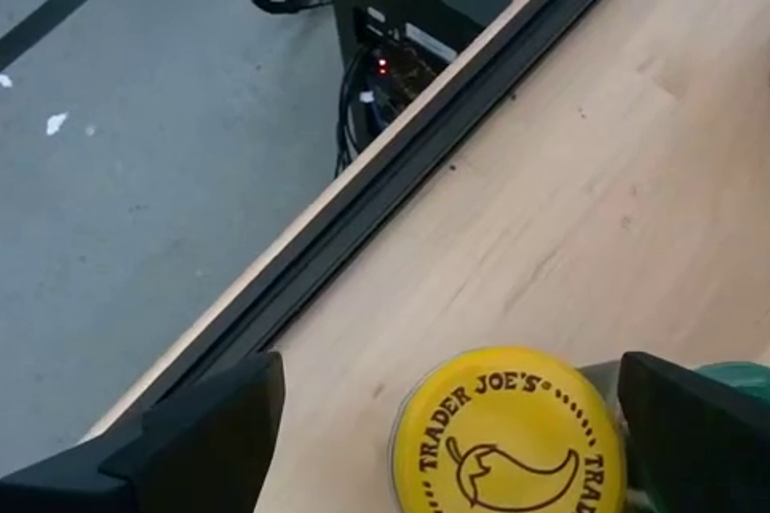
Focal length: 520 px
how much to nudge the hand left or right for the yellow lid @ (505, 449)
0.010 metres right
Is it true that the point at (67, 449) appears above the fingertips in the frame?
No
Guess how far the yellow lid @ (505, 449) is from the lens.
Roughly 0.101 metres
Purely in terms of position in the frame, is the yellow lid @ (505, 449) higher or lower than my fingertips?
Lower
